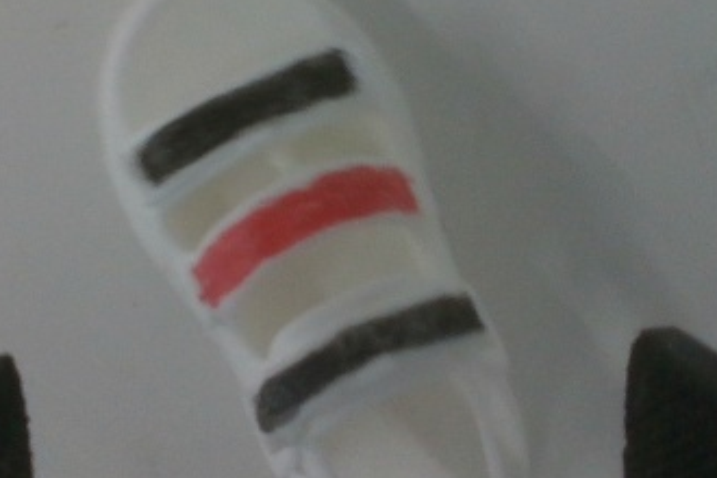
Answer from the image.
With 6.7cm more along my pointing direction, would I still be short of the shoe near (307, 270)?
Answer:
No.
